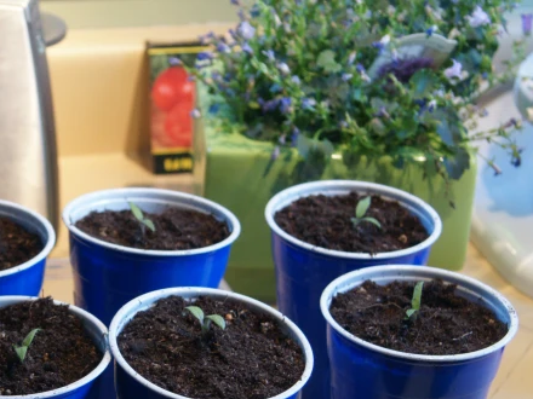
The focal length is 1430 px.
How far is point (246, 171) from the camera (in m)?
0.819
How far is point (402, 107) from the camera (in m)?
0.808
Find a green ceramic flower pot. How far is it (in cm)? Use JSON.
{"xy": [267, 177], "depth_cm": 82.0}
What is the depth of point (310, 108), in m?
0.808
